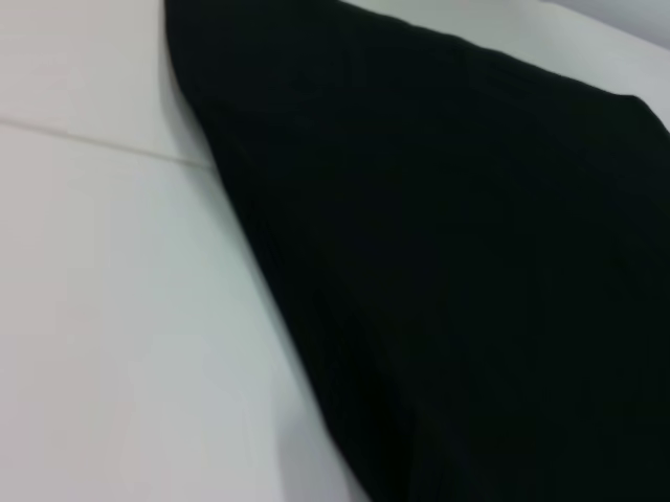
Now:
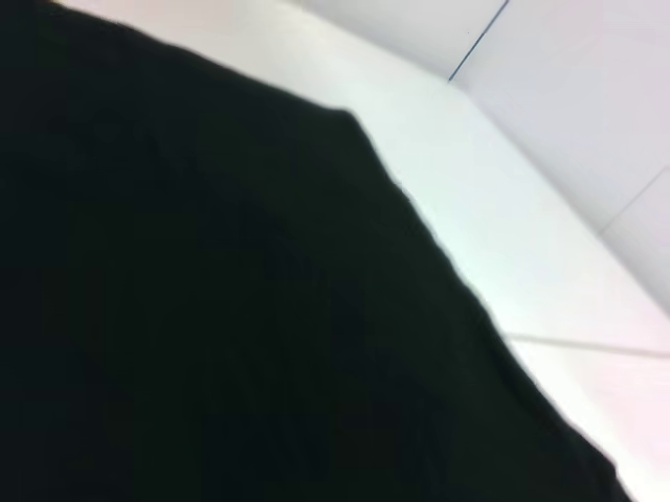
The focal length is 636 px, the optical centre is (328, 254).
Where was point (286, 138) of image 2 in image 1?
[593, 122]
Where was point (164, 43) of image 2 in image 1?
[482, 48]
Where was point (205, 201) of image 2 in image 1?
[550, 172]
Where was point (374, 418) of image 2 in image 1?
out of view
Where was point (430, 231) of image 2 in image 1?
out of view
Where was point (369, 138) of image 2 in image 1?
[660, 121]
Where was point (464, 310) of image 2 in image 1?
out of view
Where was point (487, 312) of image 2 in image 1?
out of view
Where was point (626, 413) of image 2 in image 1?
out of view
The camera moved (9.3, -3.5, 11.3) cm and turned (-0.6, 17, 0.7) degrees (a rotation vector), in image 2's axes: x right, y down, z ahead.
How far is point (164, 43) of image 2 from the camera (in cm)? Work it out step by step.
Match in image 1: (482, 48)
Lens distortion: small
With the camera's turn undone = (482, 48) rotated by (0.6, -17, -0.7) degrees = (288, 45)
Disparity in x = 288 - 164 = 124 px
Pixels from centre = 288 - 328 = -40 px
Depth = (focal length * move right - pixels from centre * move ahead) / disparity = (636 * 9.3 - (-40) * 11.3) / 124 = (5914.8 - (-452)) / 124 = 6366.8 / 124 = 51.3 cm
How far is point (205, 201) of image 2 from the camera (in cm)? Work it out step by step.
Match in image 1: (550, 172)
Lens distortion: small
With the camera's turn undone = (550, 172) rotated by (0.6, -17, -0.7) degrees = (352, 168)
Disparity in x = 352 - 205 = 147 px
Pixels from centre = 352 - 328 = 24 px
Depth = (focal length * move right - pixels from centre * move ahead) / disparity = (636 * 9.3 - 24 * 11.3) / 147 = (5914.8 - 271.2) / 147 = 5643.6 / 147 = 38.4 cm
